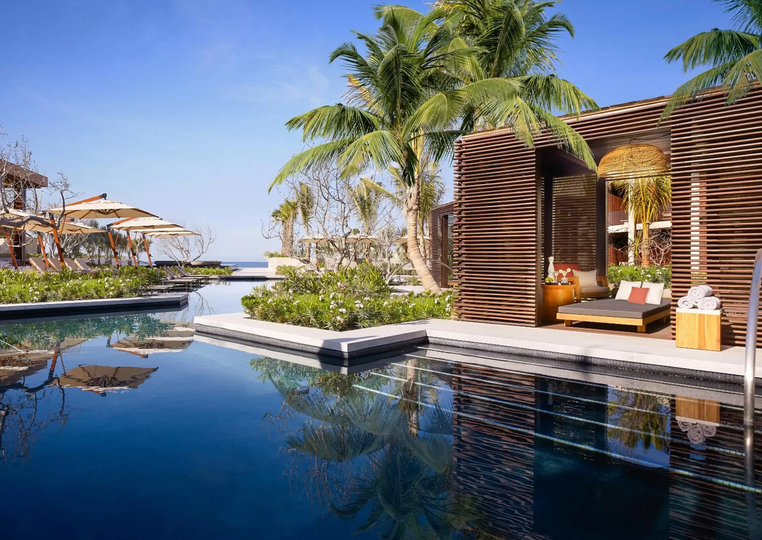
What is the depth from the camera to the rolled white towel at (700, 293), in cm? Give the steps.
Opposite edges: (689, 297), (710, 287)
True size across the line of sight ~ 29.5 cm
Apparent size = sqrt((710 - 689)**2 + (297 - 287)**2) = 23 px
Focal length ~ 500 px
Depth = focal length * true size / apparent size = 500 * 29.5 / 23 = 641.3 cm
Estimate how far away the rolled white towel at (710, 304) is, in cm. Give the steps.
Opposite edges: (697, 305), (720, 301)
True size across the line of sight ~ 29.0 cm
Apparent size = sqrt((720 - 697)**2 + (305 - 301)**2) = 23 px
Depth = focal length * true size / apparent size = 500 * 29.0 / 23 = 630.4 cm
